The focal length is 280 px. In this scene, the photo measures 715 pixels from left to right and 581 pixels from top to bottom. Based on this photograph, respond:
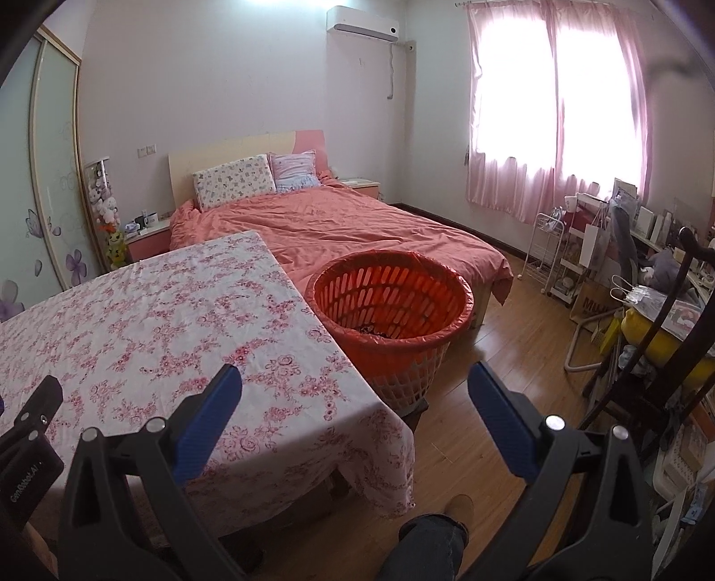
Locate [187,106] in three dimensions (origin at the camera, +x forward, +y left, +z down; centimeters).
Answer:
(163.1, 145.7, -160.7)

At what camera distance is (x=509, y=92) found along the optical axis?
1.69 meters

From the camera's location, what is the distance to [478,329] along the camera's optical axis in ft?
4.82

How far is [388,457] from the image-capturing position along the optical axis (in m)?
0.28

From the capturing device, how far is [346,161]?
2778 millimetres

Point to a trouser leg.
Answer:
(425, 541)

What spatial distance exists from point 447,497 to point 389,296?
73.9cm

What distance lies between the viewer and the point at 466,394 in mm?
1093

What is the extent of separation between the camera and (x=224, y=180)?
1.94 m

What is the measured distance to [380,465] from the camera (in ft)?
0.96

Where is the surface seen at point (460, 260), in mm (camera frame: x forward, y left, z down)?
(1113, -445, -133)

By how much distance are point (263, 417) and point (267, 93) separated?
8.948 ft

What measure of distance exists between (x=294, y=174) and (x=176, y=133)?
118.6cm

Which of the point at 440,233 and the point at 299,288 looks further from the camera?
the point at 440,233

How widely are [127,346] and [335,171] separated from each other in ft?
9.25

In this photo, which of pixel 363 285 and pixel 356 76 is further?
pixel 356 76

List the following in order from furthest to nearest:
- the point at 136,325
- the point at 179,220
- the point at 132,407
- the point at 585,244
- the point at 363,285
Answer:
the point at 179,220, the point at 585,244, the point at 363,285, the point at 136,325, the point at 132,407

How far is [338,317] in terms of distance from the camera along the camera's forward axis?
0.57 m
